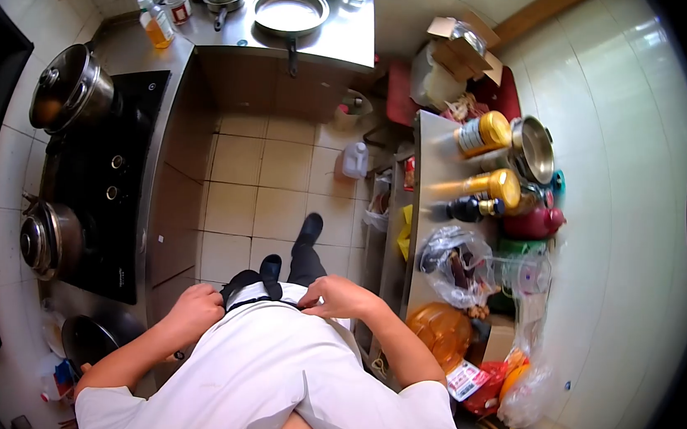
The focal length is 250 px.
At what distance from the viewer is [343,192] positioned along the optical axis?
5.154 ft

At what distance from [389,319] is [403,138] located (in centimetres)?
127.8

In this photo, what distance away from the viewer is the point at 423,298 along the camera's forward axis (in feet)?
2.654

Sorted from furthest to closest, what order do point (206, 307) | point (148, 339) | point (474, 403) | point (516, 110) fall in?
1. point (516, 110)
2. point (474, 403)
3. point (206, 307)
4. point (148, 339)

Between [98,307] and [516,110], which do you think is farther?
[516,110]

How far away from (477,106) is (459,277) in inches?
34.43

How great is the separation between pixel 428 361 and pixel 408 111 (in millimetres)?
1199

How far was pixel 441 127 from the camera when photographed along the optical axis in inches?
36.12

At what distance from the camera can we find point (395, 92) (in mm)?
1224

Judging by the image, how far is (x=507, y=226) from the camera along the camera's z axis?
0.881 metres

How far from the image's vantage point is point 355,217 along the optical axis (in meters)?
1.594

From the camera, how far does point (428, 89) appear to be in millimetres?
1077

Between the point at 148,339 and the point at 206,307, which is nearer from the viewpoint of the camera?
the point at 148,339

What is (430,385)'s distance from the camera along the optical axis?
357mm

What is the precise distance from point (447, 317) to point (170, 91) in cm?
116.9

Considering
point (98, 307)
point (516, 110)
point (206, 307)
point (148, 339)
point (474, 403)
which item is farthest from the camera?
point (516, 110)

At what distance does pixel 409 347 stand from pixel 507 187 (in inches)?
24.22

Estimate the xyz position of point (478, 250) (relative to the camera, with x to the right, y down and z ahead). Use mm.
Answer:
(443, 116, 736)

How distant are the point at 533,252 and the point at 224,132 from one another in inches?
67.00

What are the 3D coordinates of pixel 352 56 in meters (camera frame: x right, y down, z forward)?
(0.045, -0.559, 0.770)

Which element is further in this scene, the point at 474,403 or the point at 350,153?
the point at 350,153

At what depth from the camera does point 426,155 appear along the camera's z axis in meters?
0.961

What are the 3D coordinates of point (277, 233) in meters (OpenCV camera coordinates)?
(-0.391, 0.113, 1.460)
